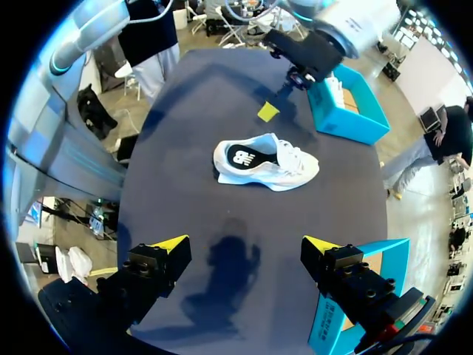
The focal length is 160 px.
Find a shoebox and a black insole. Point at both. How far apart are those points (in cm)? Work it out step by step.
Shoebox: pixel (365, 126), depth: about 41.0 cm
Black insole: pixel (244, 158), depth: about 35.5 cm
Gap in the image plane: about 45.2 cm
Depth gap = 41.0 - 35.5 = 5.5 cm
Straight-line distance = sqrt(gap in the image plane^2 + depth gap^2) = sqrt(45.2^2 + 5.5^2) = 45.5 cm
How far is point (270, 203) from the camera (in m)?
0.418
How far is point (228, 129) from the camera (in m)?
0.476
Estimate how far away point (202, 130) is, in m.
0.469
